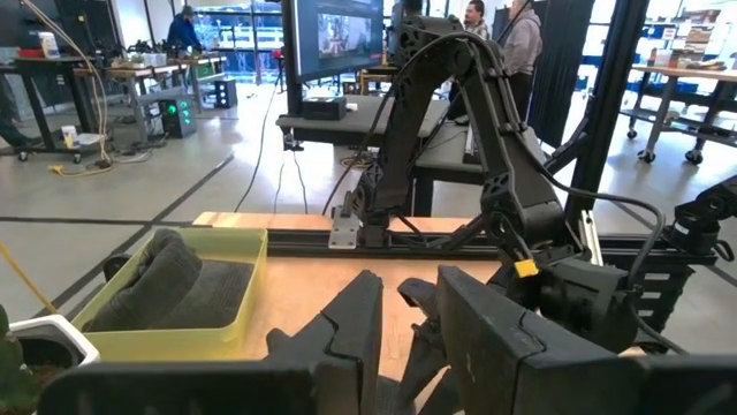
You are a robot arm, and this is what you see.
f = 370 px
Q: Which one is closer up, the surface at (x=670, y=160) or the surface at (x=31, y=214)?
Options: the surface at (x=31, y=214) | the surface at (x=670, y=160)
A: the surface at (x=31, y=214)
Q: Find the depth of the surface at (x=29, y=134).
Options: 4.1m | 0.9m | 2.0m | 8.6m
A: 4.1m
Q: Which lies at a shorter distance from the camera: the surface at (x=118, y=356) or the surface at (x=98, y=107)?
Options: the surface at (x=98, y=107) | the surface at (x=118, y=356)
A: the surface at (x=118, y=356)
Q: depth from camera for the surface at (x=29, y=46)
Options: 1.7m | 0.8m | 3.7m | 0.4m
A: 3.7m
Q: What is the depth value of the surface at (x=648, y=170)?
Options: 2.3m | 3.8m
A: 3.8m
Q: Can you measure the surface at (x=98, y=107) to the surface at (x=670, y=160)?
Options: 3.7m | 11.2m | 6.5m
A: 6.5m
